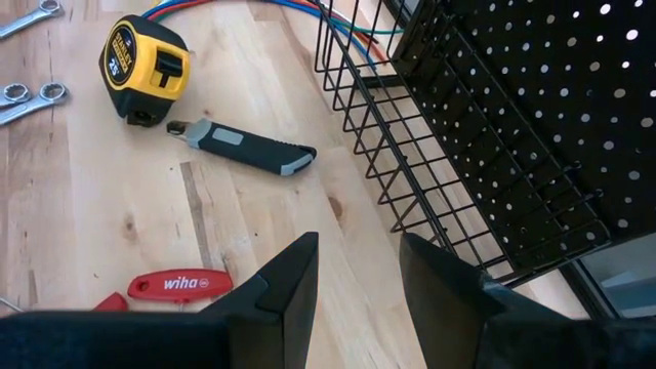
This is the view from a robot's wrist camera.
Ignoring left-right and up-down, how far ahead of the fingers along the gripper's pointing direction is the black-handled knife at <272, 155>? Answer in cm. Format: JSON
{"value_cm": 22}
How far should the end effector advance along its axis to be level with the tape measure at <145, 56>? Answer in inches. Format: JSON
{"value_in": 8}
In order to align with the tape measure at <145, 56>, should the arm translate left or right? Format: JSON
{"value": "left"}
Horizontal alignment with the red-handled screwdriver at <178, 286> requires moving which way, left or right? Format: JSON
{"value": "left"}
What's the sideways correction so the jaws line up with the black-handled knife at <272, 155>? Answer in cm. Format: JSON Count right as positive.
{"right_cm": -7}
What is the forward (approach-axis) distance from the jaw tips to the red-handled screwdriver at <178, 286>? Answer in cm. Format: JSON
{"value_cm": 12}
